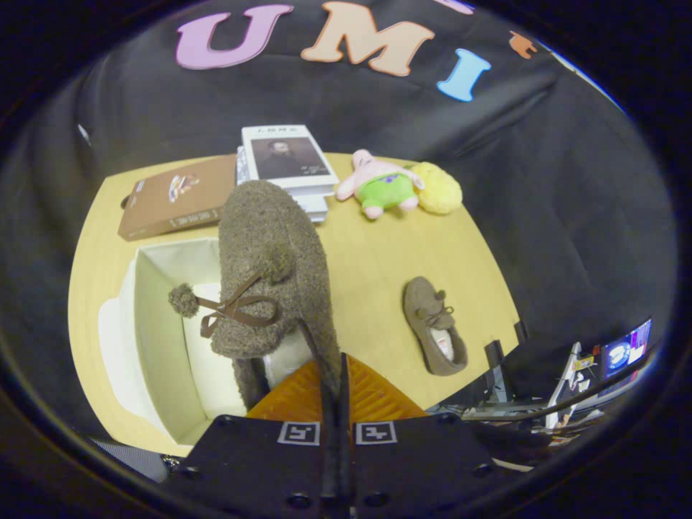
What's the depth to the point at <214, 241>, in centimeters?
The depth is 24.7 cm.
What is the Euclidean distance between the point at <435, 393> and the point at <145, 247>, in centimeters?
54.9 cm
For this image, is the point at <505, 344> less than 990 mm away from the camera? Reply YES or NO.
YES
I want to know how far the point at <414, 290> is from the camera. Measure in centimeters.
Looks like 42.9 cm.
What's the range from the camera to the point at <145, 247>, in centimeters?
Depth: 21.0 cm.
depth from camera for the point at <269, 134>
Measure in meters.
Around 0.486 m.
